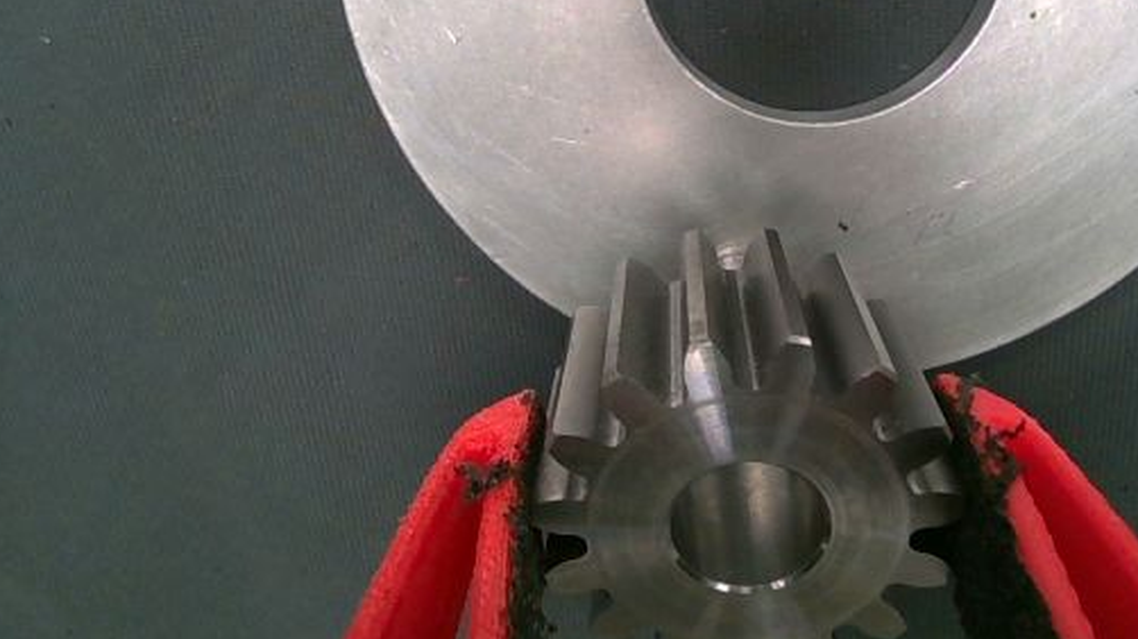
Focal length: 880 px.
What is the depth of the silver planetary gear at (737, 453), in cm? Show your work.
Real size ~ 3.9 cm
Opposite edges: (550, 415), (959, 499)
Size in the image = sqrt((959 - 550)**2 + (499 - 415)**2) = 418 px
Depth = focal length * real size / size in the image = 880 * 3.9 / 418 = 8.2 cm
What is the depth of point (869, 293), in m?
0.13
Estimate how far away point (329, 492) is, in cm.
16.2
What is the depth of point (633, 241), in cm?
13.3
